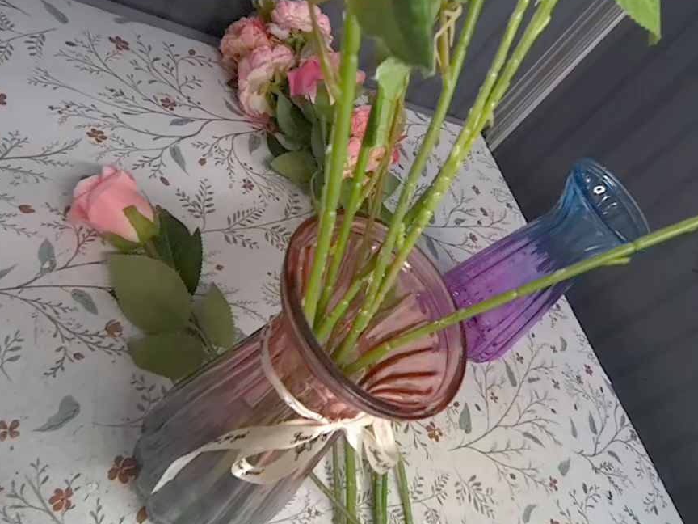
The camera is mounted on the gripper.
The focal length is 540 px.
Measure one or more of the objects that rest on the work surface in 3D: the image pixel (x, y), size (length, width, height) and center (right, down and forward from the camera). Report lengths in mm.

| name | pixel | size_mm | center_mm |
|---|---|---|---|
| pink rose | [100, 201] | [48, 34, 48] | [-180, -33, 417] |

